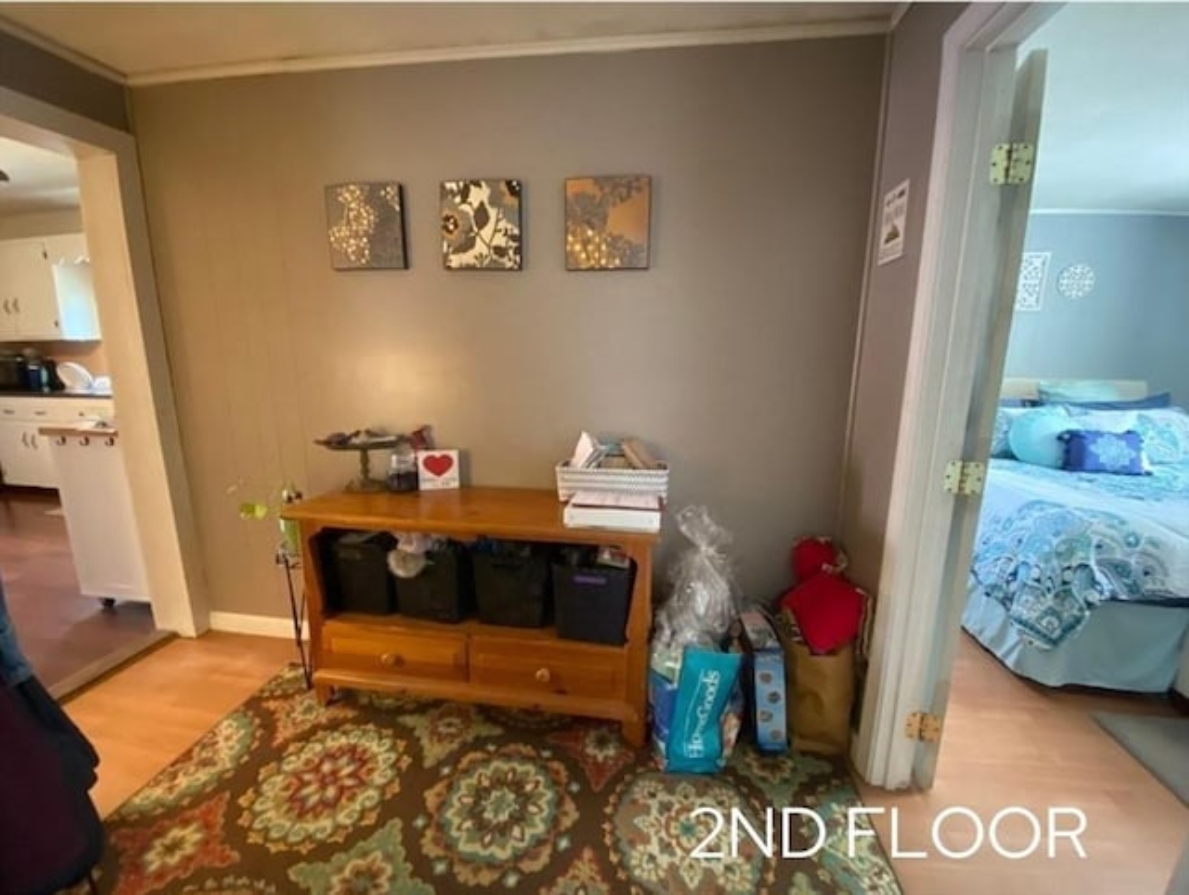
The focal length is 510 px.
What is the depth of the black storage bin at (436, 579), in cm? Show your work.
Edge pixels: (443, 540), (443, 622)
Physical size: about 28.4 cm
Apparent size = 622 - 540 = 82 px
Distance = focal length * physical size / apparent size = 510 * 28.4 / 82 = 176.6 cm
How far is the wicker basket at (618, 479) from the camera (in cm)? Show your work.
Edge pixels: (555, 482), (669, 482)
Physical size: about 37.1 cm
Apparent size = 669 - 555 = 114 px
Distance = focal length * physical size / apparent size = 510 * 37.1 / 114 = 166.0 cm
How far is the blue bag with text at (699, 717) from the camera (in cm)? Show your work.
Edge pixels: (713, 649), (691, 773)
Physical size: about 38.2 cm
Apparent size = sqrt((713 - 691)^2 + (773 - 649)^2) = 126 px
Distance = focal length * physical size / apparent size = 510 * 38.2 / 126 = 154.6 cm
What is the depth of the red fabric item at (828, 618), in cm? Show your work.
Edge pixels: (808, 576), (850, 644)
Physical size: about 25.2 cm
Apparent size = sqrt((850 - 808)^2 + (644 - 576)^2) = 80 px
Distance = focal length * physical size / apparent size = 510 * 25.2 / 80 = 160.7 cm
